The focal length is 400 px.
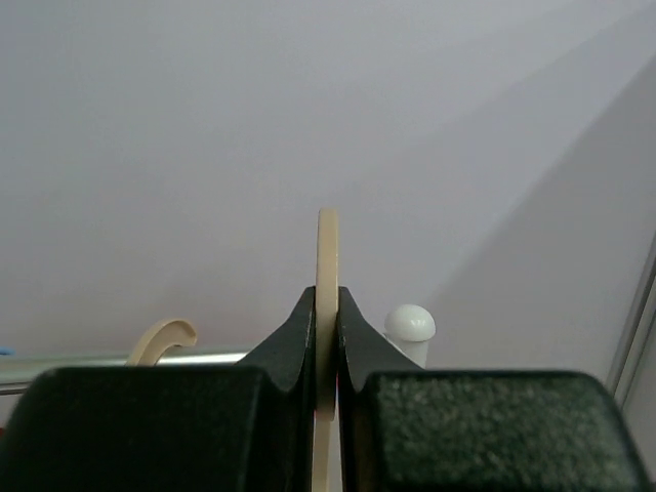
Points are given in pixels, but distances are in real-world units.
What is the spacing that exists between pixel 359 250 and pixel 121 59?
31.2 centimetres

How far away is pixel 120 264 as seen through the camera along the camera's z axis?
41.3cm

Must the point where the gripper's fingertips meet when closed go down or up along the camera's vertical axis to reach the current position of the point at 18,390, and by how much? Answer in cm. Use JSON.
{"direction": "down", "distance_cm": 5.5}

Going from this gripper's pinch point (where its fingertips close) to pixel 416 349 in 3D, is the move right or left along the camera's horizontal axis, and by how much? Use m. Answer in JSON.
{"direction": "right", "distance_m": 0.055}

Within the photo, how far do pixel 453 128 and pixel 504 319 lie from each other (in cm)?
29.9

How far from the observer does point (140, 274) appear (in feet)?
1.384

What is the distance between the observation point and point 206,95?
1.275 ft

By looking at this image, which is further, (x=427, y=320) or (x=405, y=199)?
(x=405, y=199)

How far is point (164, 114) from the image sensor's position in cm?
38.3

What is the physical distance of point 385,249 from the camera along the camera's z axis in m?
0.500

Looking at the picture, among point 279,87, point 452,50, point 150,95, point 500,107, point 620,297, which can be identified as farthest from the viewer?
point 620,297

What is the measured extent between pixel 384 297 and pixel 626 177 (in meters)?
0.406

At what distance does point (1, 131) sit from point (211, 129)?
17.9cm

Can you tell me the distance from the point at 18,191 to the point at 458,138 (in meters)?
0.466

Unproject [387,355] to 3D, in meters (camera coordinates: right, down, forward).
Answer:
(0.012, 0.023, 0.086)

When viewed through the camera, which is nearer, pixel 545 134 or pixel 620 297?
pixel 545 134

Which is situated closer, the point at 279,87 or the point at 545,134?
the point at 279,87

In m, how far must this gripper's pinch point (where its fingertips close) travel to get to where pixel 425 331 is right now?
0.120

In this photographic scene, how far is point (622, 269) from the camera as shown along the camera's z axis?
641 mm

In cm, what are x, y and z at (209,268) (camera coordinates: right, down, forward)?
(-13.4, 2.1, 44.1)

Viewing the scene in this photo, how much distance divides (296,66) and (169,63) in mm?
121

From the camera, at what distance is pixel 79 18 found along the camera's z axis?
13.47 inches

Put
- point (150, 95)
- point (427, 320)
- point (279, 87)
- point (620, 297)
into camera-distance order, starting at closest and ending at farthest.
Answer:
1. point (427, 320)
2. point (150, 95)
3. point (279, 87)
4. point (620, 297)

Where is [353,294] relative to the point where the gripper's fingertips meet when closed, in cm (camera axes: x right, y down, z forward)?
(2.9, 4.0, 35.6)

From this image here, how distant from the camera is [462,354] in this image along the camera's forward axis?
595mm

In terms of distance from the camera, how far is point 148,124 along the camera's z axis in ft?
1.251

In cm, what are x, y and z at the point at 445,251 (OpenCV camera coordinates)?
(15.0, 0.3, 52.9)
